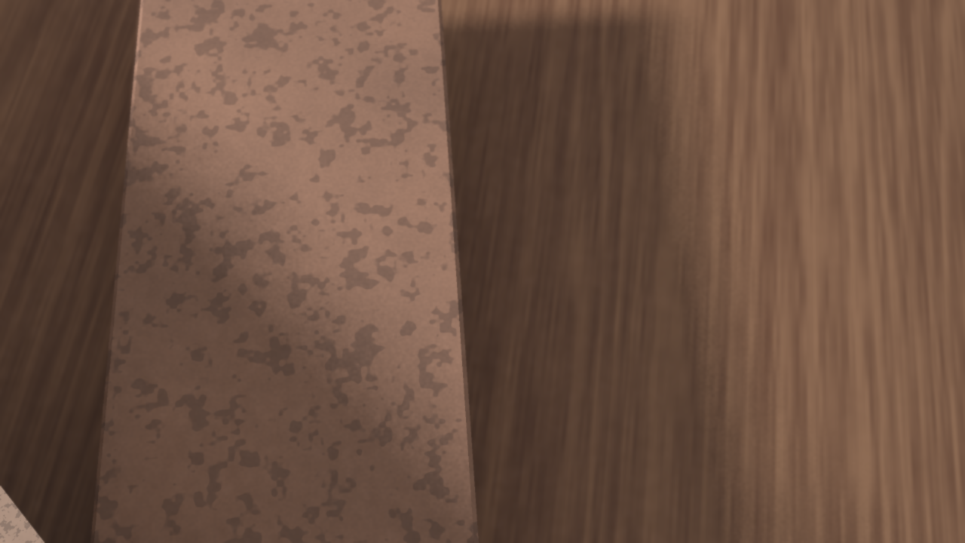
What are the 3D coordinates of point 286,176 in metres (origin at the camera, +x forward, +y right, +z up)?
(0.268, -0.040, 0.019)

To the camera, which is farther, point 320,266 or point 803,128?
point 803,128

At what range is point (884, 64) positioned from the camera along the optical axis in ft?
1.068

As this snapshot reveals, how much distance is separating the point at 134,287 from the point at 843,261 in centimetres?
15.3

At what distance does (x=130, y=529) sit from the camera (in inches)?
8.97

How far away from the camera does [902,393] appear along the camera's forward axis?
10.93 inches

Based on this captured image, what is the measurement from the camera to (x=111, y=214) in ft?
0.980

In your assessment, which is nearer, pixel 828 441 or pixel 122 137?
pixel 828 441

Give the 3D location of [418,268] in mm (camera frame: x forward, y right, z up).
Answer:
(257, -13, 1)

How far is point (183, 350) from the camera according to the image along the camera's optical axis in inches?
9.70

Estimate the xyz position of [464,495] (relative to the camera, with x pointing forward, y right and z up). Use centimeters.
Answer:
(23.2, -0.3, -3.9)

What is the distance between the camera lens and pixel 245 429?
23.8cm

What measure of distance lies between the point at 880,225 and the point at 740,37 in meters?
0.062

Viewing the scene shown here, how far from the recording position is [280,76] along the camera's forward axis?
28.2 centimetres

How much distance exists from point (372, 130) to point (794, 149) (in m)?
0.103

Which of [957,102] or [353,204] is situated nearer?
[353,204]

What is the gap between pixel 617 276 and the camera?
292mm

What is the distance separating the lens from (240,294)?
253 mm

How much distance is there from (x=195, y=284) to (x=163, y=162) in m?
0.031

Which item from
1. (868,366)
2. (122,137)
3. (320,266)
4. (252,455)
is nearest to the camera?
(252,455)

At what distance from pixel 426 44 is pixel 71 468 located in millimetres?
115

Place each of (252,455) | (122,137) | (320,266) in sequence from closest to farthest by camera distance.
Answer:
1. (252,455)
2. (320,266)
3. (122,137)
